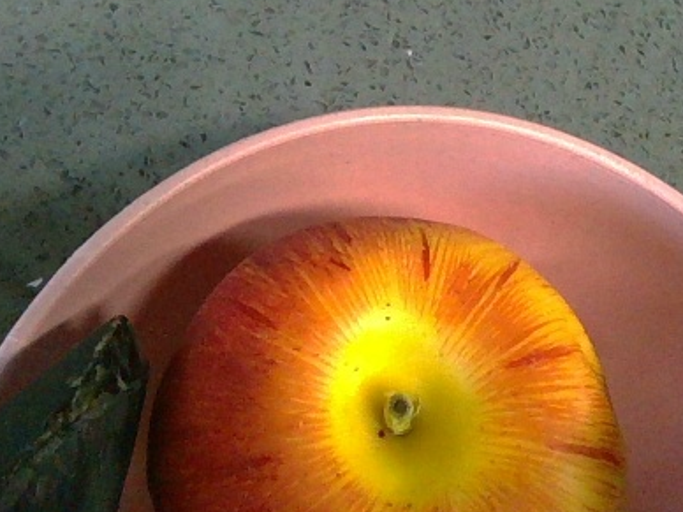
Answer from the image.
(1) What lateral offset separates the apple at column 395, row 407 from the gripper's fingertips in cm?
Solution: Left 0.4 centimetres
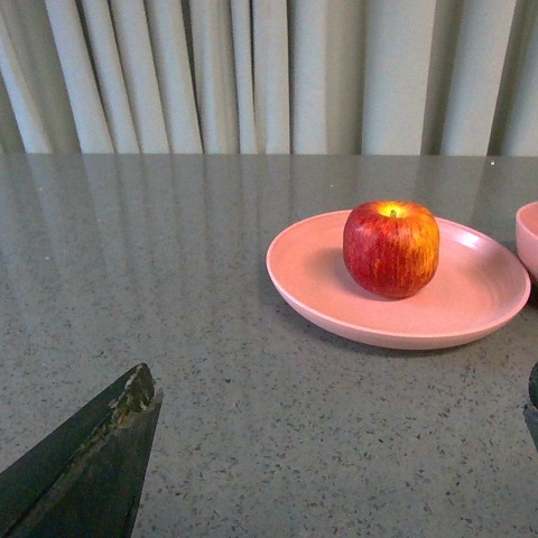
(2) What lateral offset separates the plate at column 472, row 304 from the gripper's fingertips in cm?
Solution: Right 12.1 centimetres
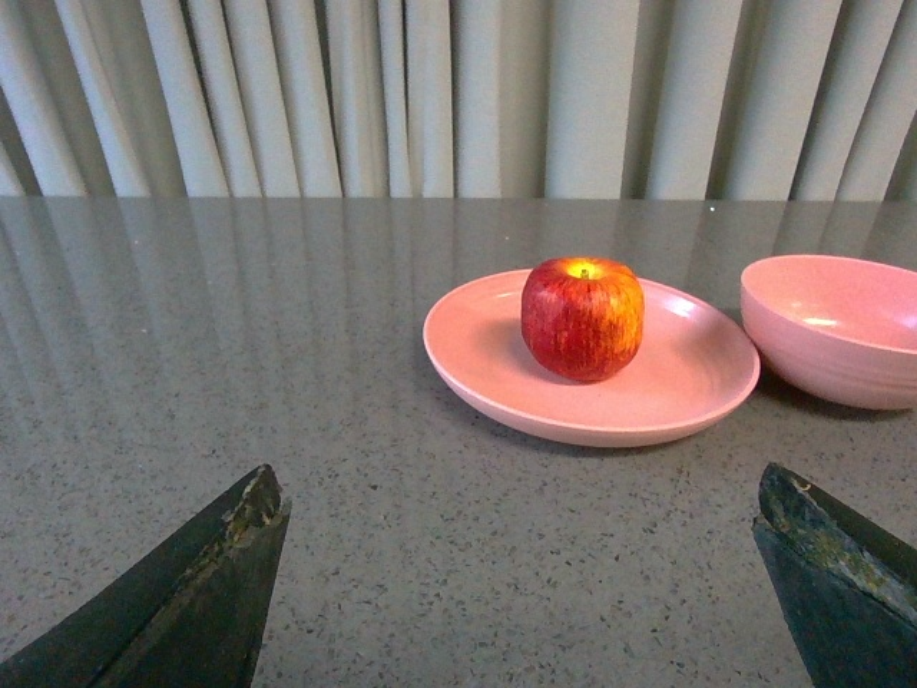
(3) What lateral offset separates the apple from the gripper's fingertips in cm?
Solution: Right 5.5 centimetres
